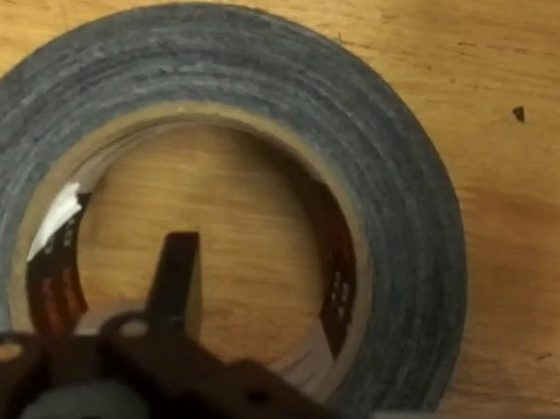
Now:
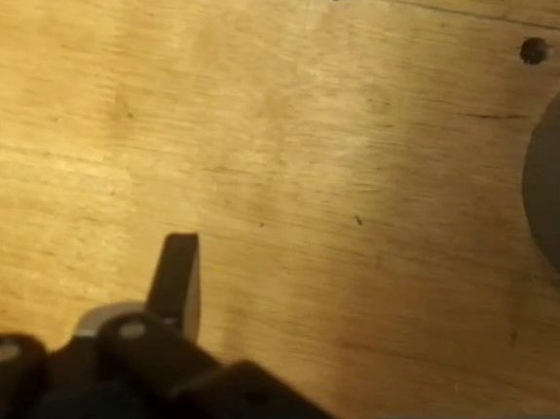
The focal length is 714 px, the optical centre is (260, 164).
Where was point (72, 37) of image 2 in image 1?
out of view
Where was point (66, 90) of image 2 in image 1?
out of view
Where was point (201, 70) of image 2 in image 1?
out of view
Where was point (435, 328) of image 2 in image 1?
out of view
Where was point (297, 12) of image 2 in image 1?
out of view
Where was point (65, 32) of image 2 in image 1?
out of view
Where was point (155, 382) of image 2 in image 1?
on the gripper
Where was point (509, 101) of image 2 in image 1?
out of view
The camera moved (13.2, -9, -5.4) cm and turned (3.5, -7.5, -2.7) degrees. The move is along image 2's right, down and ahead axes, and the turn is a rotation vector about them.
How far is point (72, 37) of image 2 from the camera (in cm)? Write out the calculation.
In image 1: out of view, so can't triangulate
Estimated depth ≈ 26.7 cm
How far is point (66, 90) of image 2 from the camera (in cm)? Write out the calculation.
In image 1: out of view, so can't triangulate
Estimated depth ≈ 26.6 cm
